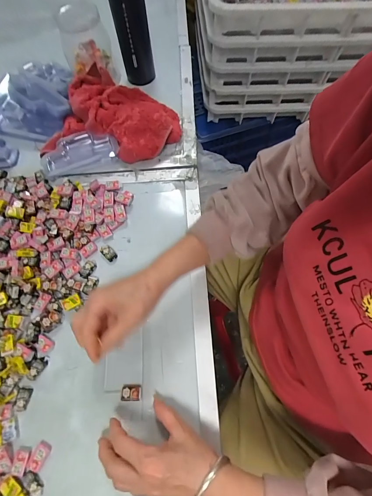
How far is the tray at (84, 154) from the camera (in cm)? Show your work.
Edges: (41, 164), (116, 140)
Physical size ≈ 14.6 cm
Size in the image = √((116 − 41)² + (164 − 140)²) = 79 px
Focal length ≈ 270 px
Depth = focal length × physical size ÷ size in the image = 270 × 14.6 ÷ 79 = 49.9 cm
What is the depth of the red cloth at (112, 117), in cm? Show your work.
Edges: (48, 141), (180, 140)
Physical size ≈ 25.3 cm
Size in the image = √((180 − 48)² + (141 − 140)²) = 132 px
Depth = focal length × physical size ÷ size in the image = 270 × 25.3 ÷ 132 = 51.8 cm
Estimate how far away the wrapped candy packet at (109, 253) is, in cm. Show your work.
Edges: (102, 246), (115, 260)
Physical size ≈ 3.1 cm
Size in the image = √((115 − 102)² + (260 − 246)²) = 19 px
Depth = focal length × physical size ÷ size in the image = 270 × 3.1 ÷ 19 = 44.1 cm
